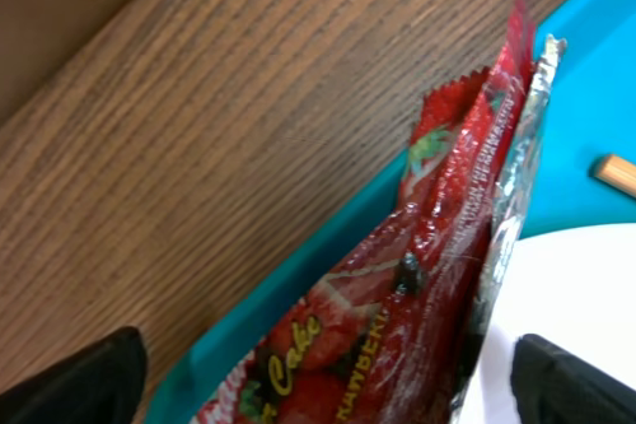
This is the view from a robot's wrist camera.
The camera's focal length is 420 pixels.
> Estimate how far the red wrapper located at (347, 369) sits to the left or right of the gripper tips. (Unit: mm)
Right: 4 millimeters
